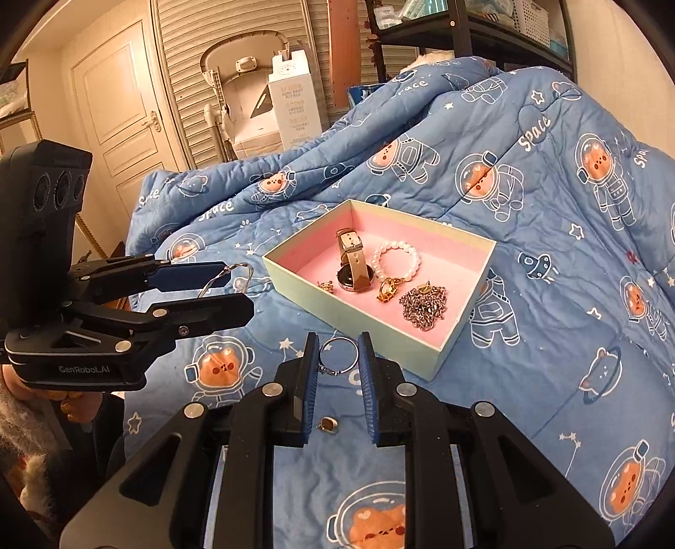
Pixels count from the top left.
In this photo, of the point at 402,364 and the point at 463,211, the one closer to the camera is the point at 402,364.
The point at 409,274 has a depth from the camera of 10.9 inches.
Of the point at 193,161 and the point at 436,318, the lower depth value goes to the point at 436,318.
